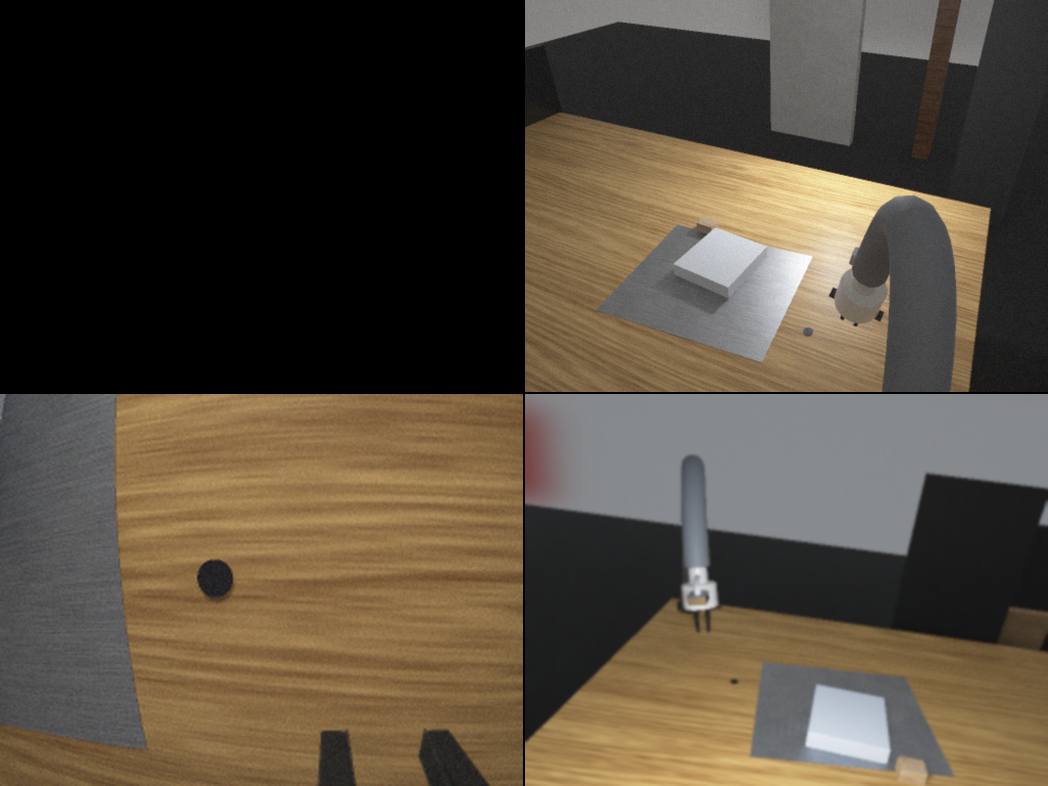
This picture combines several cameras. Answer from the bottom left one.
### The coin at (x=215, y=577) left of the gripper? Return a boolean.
true

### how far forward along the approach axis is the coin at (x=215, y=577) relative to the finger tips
about 0.126 m

